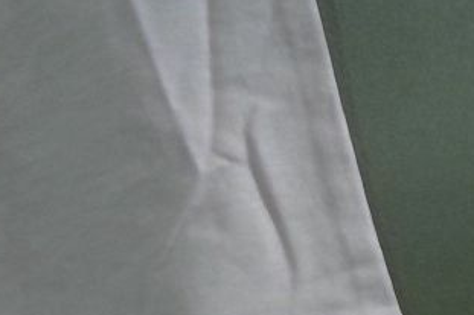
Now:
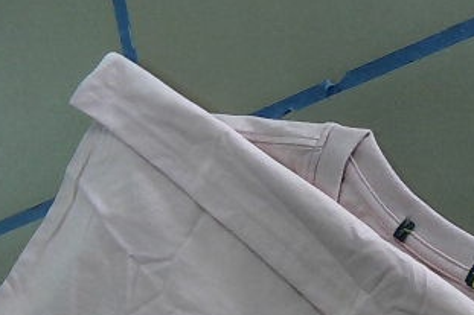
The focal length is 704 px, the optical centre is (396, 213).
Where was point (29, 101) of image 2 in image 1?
out of view
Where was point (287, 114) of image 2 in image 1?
out of view
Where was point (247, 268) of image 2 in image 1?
out of view
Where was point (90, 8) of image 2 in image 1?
out of view
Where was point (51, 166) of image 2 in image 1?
out of view
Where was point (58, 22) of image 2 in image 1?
out of view
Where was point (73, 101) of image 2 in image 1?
out of view
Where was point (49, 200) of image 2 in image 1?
out of view
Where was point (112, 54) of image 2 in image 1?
out of view
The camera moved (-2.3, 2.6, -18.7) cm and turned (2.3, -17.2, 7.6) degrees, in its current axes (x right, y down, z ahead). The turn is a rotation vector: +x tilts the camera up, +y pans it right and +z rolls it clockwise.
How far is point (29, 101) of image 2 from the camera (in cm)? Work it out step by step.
Match in image 1: out of view, so can't triangulate
Depth by eye ≈ 47.6 cm
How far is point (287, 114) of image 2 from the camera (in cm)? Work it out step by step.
Match in image 1: out of view, so can't triangulate
Depth by eye ≈ 40.3 cm
